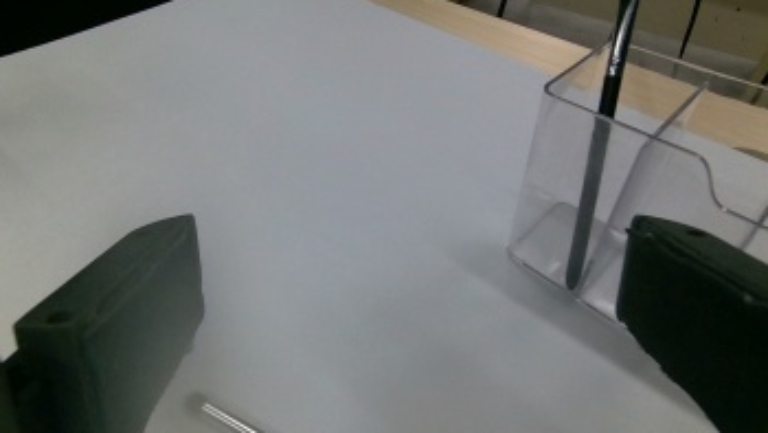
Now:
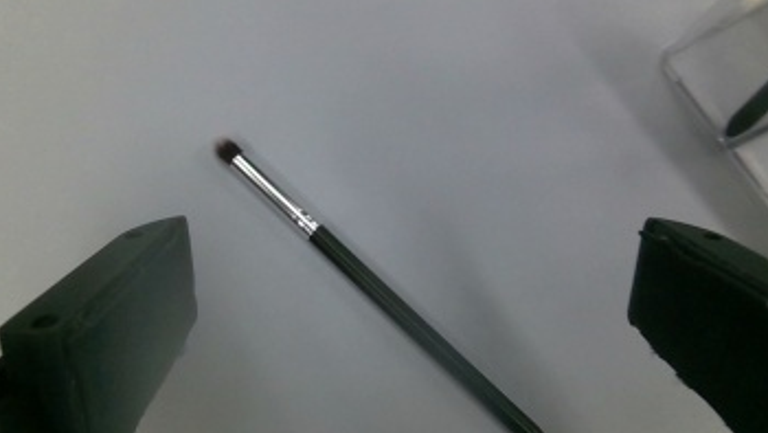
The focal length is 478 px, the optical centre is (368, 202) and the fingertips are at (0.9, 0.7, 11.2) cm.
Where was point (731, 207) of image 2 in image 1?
[597, 339]
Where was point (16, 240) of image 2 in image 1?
out of view
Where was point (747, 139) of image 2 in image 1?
[583, 287]
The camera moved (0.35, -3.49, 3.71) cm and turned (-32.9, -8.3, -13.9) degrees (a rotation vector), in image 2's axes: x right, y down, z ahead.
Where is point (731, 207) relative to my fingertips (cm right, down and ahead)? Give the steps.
In image 1: (597, 339)
Lens distortion: small
Corrected for the turn = (597, 339) rotated by (32.9, 8.3, 13.9) degrees = (673, 123)
Shift in y = 123 - 207 = -84 px
Pixels from centre = 123 - 202 = -79 px
Depth = (focal length * move down - pixels from centre * move ahead) / shift = (478 * (-3.49) - (-79) * 3.71) / (-84) = (-1668.22 - (-293.09)) / (-84) = -1375.13 / (-84) = 16.4 cm
Right of the camera = (x - centre x) * depth / focal length = (731 - 368) * 16.4 / 478 = 12.5 cm
Down from the camera = (y - centre y) * depth / focal length = (207 - 202) * 16.4 / 478 = 0.2 cm
From the fingertips = (right, down, depth) - fingertips = (12.5, 0.2, 16.4) - (0.9, 0.7, 11.2) = (11.6, -0.5, 5.2) cm
Is that point where the fingertips would close? no
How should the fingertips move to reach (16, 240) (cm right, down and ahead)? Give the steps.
In image 1: out of view, so can't triangulate
Depth by eye ~ 17.6 cm
Right of the camera = (x - centre x) * depth / focal length = (16 - 368) * 17.6 / 478 = -13.0 cm
Down from the camera = (y - centre y) * depth / focal length = (240 - 202) * 17.6 / 478 = 1.4 cm
From the fingertips = (right, down, depth) - fingertips = (-13.0, 1.4, 17.6) - (0.9, 0.7, 11.2) = (-13.9, 0.7, 6.4) cm
Is that point where the fingertips would close? no
